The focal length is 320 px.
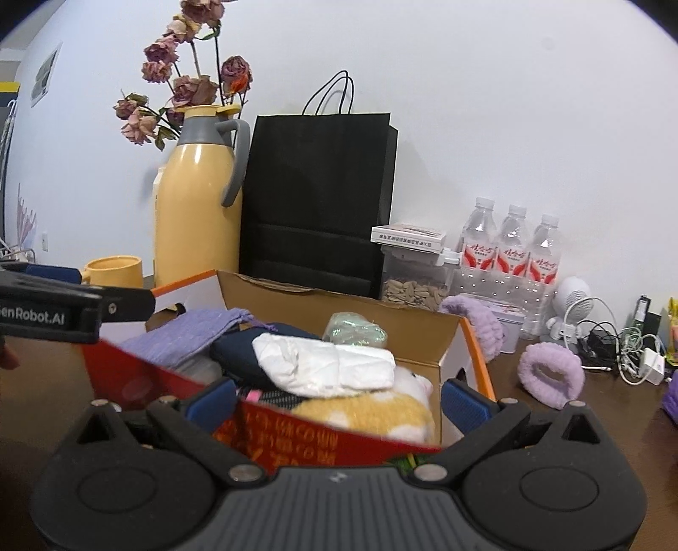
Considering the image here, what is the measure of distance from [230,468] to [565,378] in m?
0.36

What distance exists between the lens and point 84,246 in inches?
34.62

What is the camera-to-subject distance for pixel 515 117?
1.414ft

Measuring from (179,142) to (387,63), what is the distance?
0.41 metres

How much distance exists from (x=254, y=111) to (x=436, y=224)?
0.45 m

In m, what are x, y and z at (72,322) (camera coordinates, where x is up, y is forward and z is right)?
(-0.007, 0.089, -0.104)

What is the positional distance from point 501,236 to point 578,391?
0.30 meters

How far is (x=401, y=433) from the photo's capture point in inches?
6.53

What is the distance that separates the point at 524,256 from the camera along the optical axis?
0.46m

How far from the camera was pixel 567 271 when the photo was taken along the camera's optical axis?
47.8 cm

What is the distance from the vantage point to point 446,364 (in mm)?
334

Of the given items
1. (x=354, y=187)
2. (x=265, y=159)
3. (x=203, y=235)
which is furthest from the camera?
(x=265, y=159)

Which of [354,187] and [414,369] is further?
[354,187]

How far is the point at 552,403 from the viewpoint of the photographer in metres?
0.29

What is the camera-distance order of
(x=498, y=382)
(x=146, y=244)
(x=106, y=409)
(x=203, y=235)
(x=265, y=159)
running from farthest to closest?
(x=146, y=244)
(x=265, y=159)
(x=203, y=235)
(x=498, y=382)
(x=106, y=409)

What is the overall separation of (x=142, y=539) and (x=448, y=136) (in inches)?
24.05

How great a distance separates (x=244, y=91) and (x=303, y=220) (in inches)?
9.20

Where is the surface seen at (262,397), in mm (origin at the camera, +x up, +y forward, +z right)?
(-63, 205, -53)

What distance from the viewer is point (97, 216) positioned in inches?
32.08

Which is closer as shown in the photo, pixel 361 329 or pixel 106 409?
pixel 106 409

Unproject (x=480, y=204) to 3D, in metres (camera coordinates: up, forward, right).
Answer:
(0.170, 0.475, 0.238)

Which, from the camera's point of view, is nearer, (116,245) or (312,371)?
(312,371)

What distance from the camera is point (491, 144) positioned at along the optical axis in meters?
0.46
